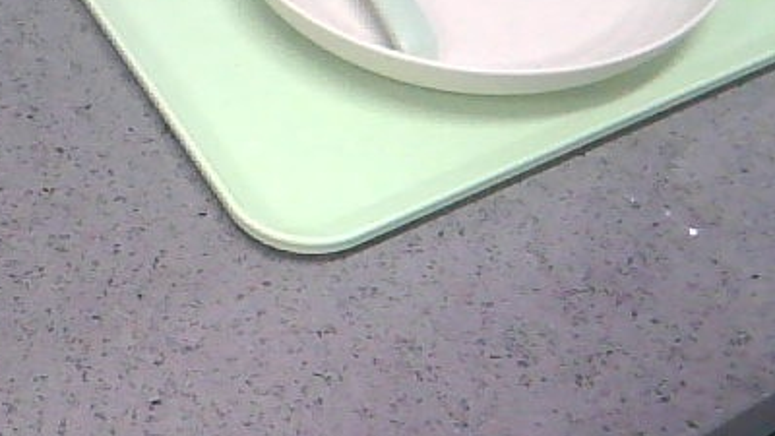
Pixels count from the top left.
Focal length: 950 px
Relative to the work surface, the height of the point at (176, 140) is 0.0 cm.
